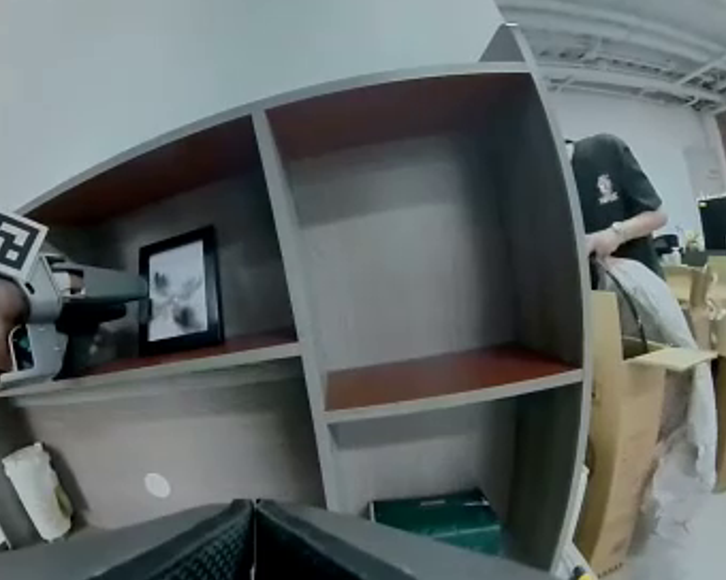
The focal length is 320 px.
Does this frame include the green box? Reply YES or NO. YES
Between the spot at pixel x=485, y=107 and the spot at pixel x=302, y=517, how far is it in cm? 39.8 cm
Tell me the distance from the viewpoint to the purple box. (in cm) Not in view
